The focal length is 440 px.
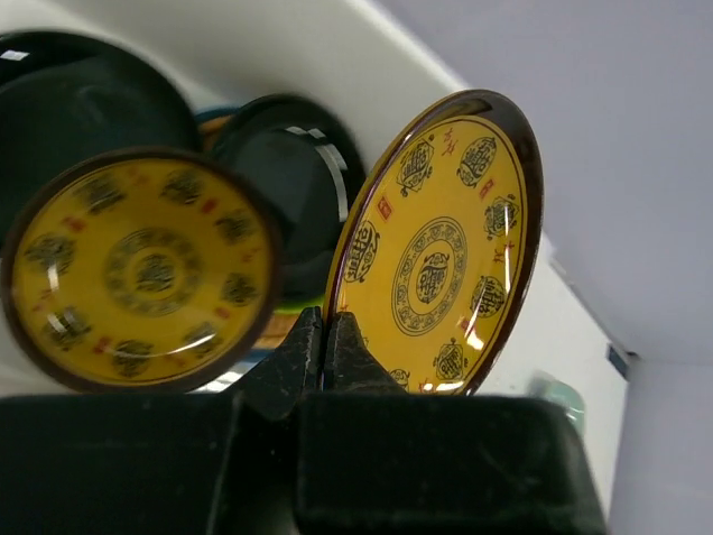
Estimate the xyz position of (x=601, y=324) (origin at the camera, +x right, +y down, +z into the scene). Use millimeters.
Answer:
(469, 110, 847)

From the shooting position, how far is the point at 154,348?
0.26 metres

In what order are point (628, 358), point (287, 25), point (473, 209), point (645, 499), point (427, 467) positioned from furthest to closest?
point (628, 358) > point (645, 499) > point (287, 25) > point (473, 209) > point (427, 467)

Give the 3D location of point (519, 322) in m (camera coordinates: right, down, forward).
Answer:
(0.237, 0.080, 0.642)

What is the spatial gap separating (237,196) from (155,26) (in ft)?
0.43

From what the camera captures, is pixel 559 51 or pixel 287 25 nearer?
pixel 287 25

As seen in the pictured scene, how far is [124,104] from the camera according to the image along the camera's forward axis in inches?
10.54

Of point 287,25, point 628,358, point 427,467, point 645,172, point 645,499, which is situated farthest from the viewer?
point 628,358

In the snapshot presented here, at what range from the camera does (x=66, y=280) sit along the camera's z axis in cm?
22.2

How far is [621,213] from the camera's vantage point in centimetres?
63.2

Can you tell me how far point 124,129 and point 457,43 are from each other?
1.300 feet

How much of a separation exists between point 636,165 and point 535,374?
12.48 inches

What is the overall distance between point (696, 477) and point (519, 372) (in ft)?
1.48

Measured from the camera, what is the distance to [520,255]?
0.766 feet

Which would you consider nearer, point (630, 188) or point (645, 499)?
point (630, 188)

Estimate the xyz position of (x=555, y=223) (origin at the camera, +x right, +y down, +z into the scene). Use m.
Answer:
(0.316, -0.069, 0.703)

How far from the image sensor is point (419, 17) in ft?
1.65

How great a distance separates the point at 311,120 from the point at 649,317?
780 mm

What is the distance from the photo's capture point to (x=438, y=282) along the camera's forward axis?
203 millimetres

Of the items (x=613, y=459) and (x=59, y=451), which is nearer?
(x=59, y=451)

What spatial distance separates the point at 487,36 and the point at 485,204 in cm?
37.1

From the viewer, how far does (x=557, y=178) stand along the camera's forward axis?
625 millimetres

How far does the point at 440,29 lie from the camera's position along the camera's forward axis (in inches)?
19.92
